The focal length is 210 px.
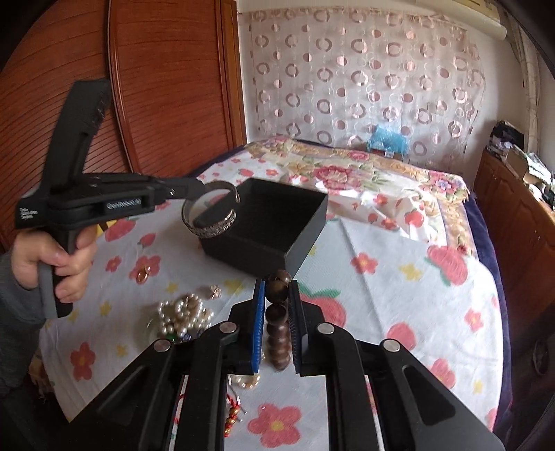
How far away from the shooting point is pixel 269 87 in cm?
179.8

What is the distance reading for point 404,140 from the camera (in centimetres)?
152.4

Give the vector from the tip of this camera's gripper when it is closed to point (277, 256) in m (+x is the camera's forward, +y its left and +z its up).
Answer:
(0.071, 0.000, 0.015)

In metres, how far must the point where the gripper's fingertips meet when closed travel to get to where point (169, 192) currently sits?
0.122

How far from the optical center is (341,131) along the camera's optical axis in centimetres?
180.8

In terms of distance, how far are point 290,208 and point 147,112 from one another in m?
0.879

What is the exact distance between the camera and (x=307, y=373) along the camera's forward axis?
0.067 m

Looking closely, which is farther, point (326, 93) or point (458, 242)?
point (326, 93)

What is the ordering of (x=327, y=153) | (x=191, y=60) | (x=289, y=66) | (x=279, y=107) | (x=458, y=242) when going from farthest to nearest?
1. (x=279, y=107)
2. (x=289, y=66)
3. (x=327, y=153)
4. (x=191, y=60)
5. (x=458, y=242)

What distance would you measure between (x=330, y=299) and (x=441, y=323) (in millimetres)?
140

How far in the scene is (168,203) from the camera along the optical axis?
0.394 m

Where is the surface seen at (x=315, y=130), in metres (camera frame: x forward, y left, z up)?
(1.912, -0.383, 1.024)

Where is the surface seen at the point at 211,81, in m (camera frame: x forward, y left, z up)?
(0.965, 0.378, 0.882)

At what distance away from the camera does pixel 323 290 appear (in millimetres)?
228

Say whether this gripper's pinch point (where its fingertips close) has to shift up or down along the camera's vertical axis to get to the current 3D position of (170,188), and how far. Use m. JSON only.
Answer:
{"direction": "up", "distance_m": 0.076}

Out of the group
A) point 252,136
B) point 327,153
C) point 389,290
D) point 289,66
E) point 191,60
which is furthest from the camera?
point 252,136

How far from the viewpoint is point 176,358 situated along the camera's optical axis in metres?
0.064

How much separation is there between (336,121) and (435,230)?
4.950 feet

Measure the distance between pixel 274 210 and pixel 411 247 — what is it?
214 mm

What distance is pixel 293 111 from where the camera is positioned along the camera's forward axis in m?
1.876

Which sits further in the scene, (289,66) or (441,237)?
(289,66)

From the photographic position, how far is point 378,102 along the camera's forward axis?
1477mm

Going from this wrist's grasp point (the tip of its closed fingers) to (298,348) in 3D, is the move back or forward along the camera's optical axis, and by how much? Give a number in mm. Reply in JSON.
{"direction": "back", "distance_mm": 57}

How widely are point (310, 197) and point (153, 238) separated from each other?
0.258 metres

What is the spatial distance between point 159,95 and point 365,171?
44.29 inches

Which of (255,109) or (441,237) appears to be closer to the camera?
(441,237)

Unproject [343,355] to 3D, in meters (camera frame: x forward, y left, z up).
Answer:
(0.062, -0.023, -0.042)
